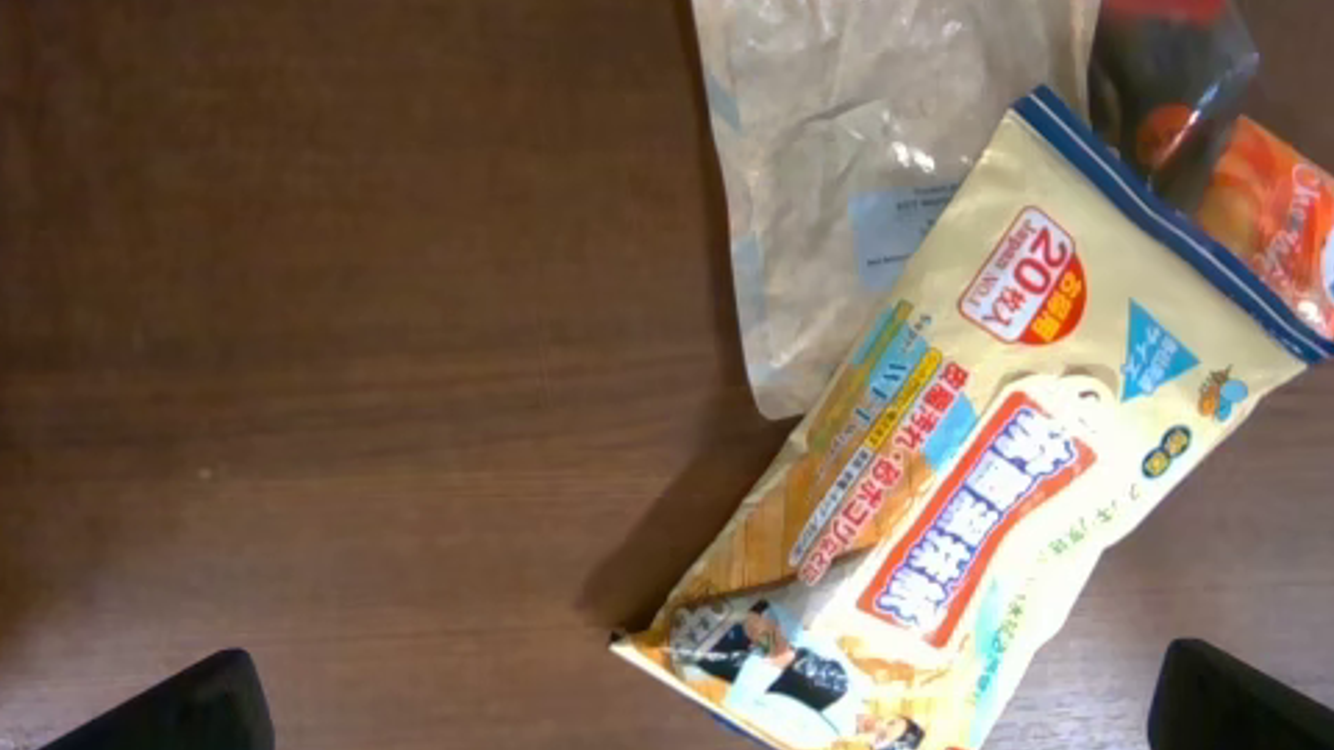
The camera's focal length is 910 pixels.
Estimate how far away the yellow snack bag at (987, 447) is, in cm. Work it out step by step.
Actual size ≈ 21.3 cm
Opposite edges: (747, 729), (1182, 220)
Size in the image = sqrt((1182 - 747)^2 + (729 - 220)^2) = 670 px
Depth = focal length * actual size / size in the image = 910 * 21.3 / 670 = 28.9 cm
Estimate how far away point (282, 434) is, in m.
0.289
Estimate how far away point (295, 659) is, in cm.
29.4
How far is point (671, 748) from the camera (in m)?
0.319
